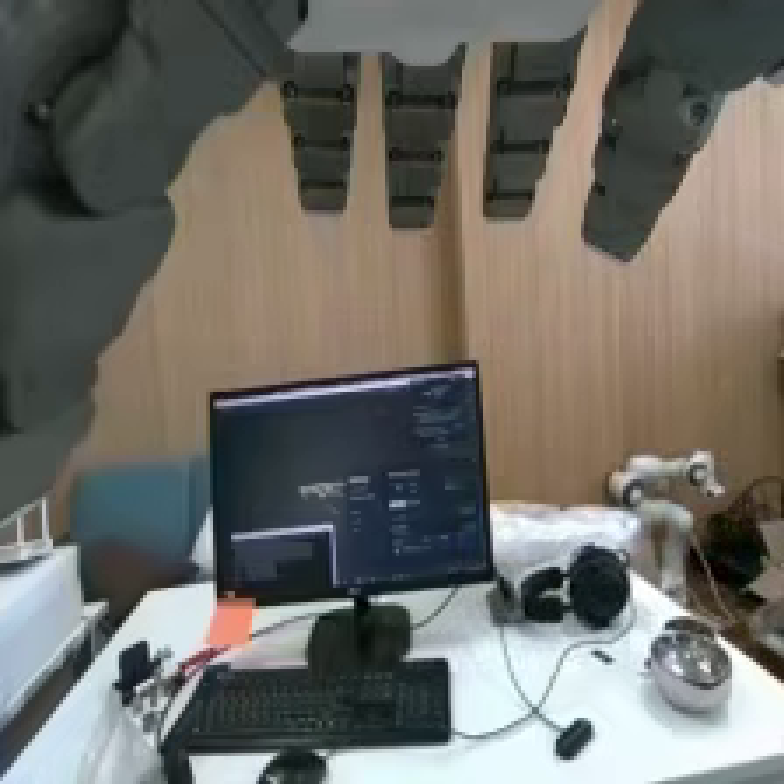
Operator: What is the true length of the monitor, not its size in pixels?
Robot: About 53.7cm
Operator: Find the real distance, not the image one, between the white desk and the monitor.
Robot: About 43.7cm
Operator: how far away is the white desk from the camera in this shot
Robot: About 67.3cm
